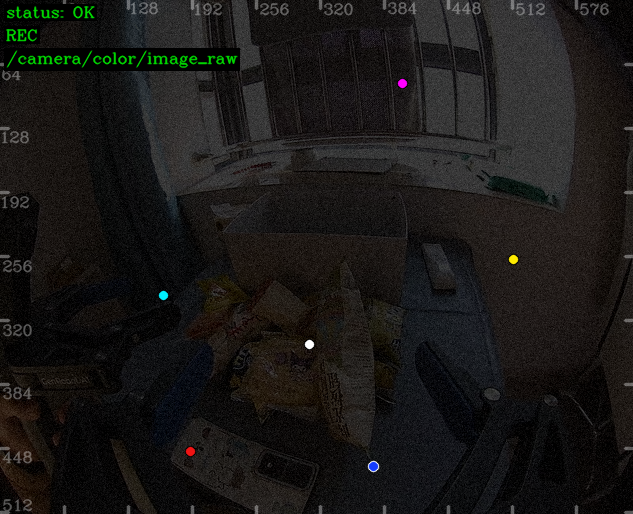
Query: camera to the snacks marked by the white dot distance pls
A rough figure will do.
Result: 25 cm
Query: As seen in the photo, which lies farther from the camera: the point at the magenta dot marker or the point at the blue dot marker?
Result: the point at the magenta dot marker
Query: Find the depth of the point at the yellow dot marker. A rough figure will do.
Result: 48 cm
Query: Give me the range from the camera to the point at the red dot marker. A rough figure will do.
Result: 19 cm
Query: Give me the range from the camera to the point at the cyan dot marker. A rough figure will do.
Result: 79 cm
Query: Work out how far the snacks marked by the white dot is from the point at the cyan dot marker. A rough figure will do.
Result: 77 cm
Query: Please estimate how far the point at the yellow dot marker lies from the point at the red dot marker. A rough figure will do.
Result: 76 cm
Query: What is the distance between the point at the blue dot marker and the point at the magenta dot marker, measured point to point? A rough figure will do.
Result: 104 cm
